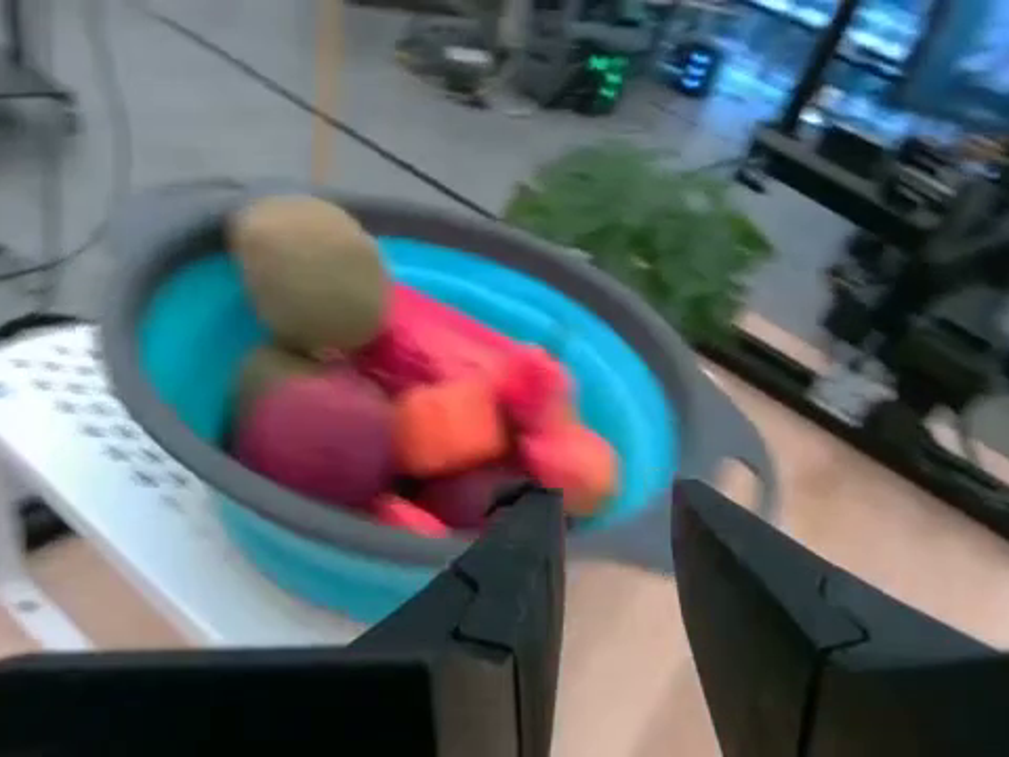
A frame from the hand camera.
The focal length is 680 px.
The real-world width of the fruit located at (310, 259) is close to 1.8 inches.
